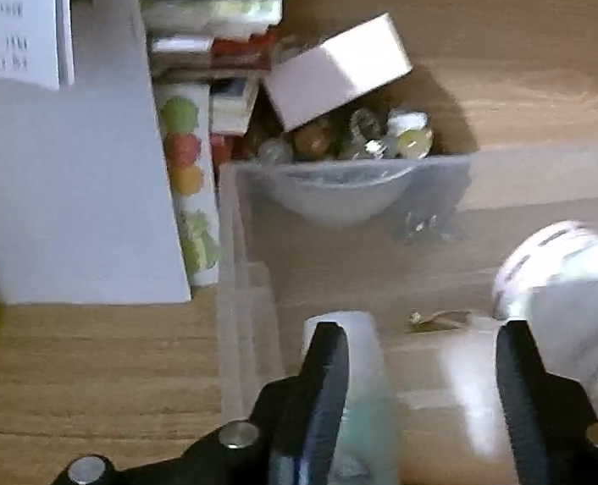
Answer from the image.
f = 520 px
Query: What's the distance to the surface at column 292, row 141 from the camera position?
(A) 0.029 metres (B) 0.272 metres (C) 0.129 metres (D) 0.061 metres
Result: (B) 0.272 metres
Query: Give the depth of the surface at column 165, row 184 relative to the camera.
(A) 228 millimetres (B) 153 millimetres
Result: (A) 228 millimetres
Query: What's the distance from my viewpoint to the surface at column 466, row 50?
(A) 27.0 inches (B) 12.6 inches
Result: (B) 12.6 inches
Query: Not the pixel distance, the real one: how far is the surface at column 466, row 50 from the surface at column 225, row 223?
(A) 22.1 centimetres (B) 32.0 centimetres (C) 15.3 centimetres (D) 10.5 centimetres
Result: (A) 22.1 centimetres
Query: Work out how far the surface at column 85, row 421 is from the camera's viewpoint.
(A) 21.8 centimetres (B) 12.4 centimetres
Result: (A) 21.8 centimetres
